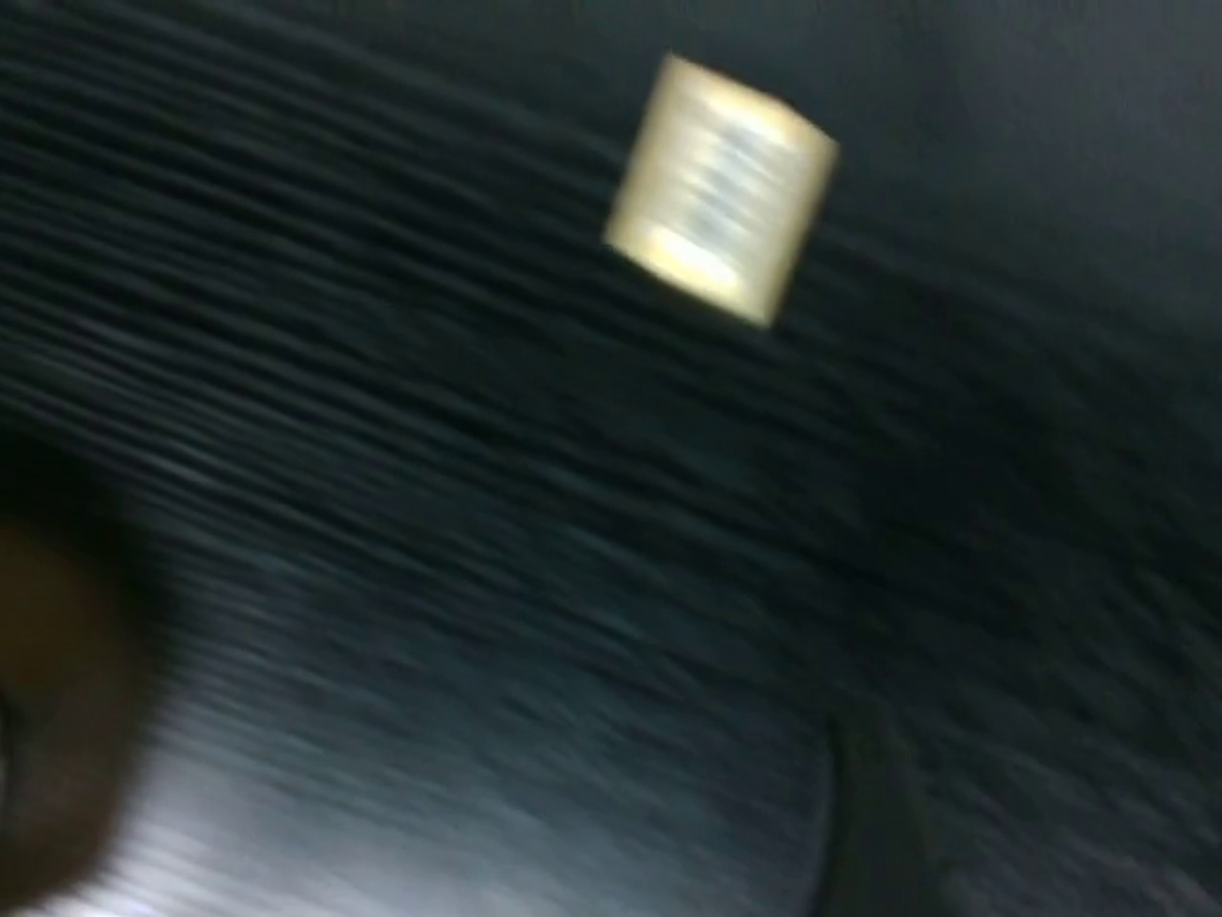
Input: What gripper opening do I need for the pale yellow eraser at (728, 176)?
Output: Around 3.5 cm across.
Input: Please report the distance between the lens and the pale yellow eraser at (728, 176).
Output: 20.9 cm from the camera.
